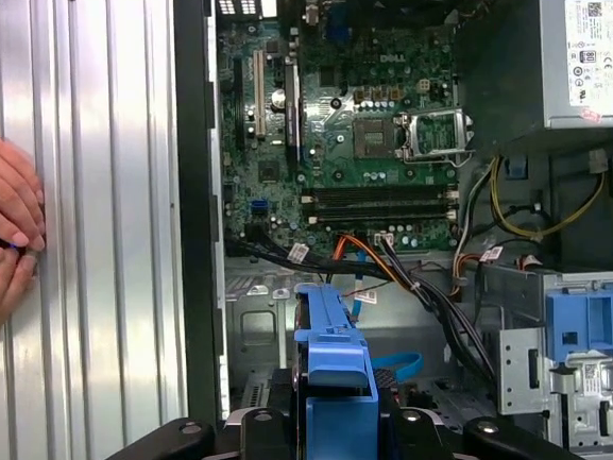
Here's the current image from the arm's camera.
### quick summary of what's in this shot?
An opened Dell desktop PC with its green motherboard, power supply and cables showing, a gripper holding a blue plastic part at the bottom, and someone's hand at the left edge.

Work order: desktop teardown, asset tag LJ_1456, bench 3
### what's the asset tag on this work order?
LJ_1456

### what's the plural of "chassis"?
The plural of "chassis" is also spelled "chassis".

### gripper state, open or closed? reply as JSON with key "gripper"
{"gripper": "closed"}

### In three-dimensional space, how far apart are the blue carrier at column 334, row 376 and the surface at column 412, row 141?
Roughly 0.352 meters in a straight line.

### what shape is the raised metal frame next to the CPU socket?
Rectangular, open in the middle

